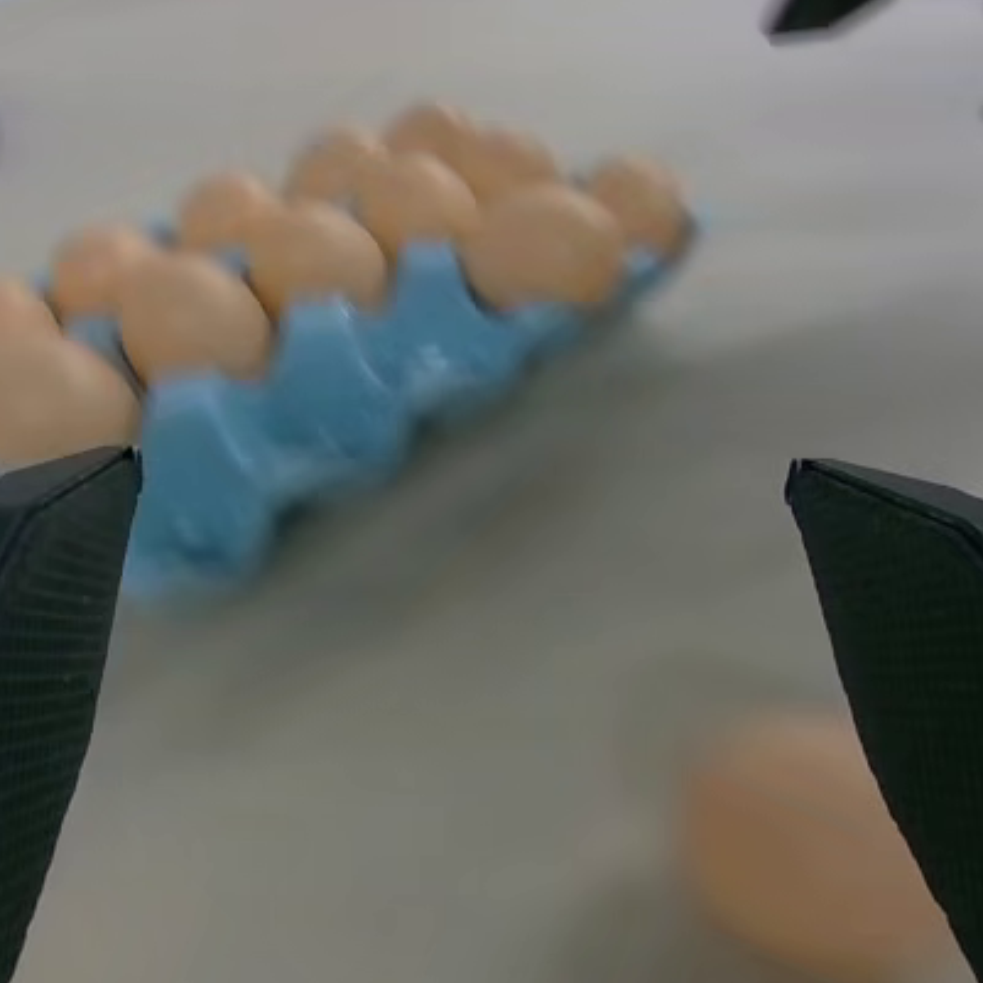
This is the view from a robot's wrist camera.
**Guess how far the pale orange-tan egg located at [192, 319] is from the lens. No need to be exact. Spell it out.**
twenty-five centimetres

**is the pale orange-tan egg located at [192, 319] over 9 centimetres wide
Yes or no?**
no

